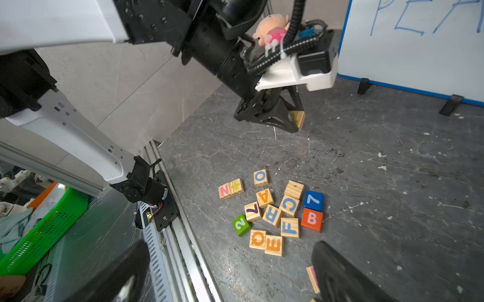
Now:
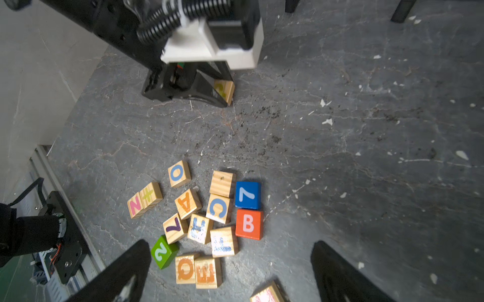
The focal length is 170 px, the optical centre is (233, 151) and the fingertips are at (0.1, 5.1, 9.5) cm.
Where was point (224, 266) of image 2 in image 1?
[287, 246]
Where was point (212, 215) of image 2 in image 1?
[284, 208]
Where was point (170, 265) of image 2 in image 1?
[245, 235]
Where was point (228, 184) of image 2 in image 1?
[299, 191]
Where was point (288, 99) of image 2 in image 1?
[352, 147]
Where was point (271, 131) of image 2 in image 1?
[336, 165]
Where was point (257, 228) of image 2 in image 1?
[318, 223]
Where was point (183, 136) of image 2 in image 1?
[266, 155]
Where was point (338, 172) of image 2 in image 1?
[387, 202]
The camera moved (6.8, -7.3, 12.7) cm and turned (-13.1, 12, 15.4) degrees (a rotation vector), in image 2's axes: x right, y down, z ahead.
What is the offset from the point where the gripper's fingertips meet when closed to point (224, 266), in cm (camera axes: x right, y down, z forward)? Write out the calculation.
Same point in image 1: (287, 246)
Lens distortion: small
Corrected for the turn = (287, 246) rotated by (13.1, -12, -15.4) degrees = (262, 186)
Shift in y = 186 - 266 = -80 px
Pixels from centre = 186 - 151 = 35 px
Depth = (focal length * move down - pixels from centre * move ahead) / shift = (170 * (-7.3) - 35 * 12.7) / (-80) = (-1241 - 444.5) / (-80) = -1685.5 / (-80) = 21.1 cm
Right of the camera: about -1.0 cm
Down from the camera: about 13.5 cm
From the fingertips = (right, down, depth) - fingertips = (-1.0, 13.5, 21.1) - (0.1, 5.1, 9.5) = (-1.1, 8.4, 11.6) cm
Between the fingers? no
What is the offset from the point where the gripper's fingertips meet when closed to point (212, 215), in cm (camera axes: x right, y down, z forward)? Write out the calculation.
Same point in image 1: (284, 208)
Lens distortion: small
Corrected for the turn = (284, 208) rotated by (13.1, -12, -15.4) degrees = (253, 156)
Shift in y = 156 - 215 = -59 px
Pixels from centre = 156 - 151 = 5 px
Depth = (focal length * move down - pixels from centre * move ahead) / shift = (170 * (-7.3) - 5 * 12.7) / (-59) = (-1241 - 63.5) / (-59) = -1304.5 / (-59) = 22.1 cm
Right of the camera: about -2.7 cm
Down from the camera: about 7.7 cm
From the fingertips = (right, down, depth) - fingertips = (-2.7, 7.7, 22.1) - (0.1, 5.1, 9.5) = (-2.8, 2.6, 12.6) cm
Between the fingers? no
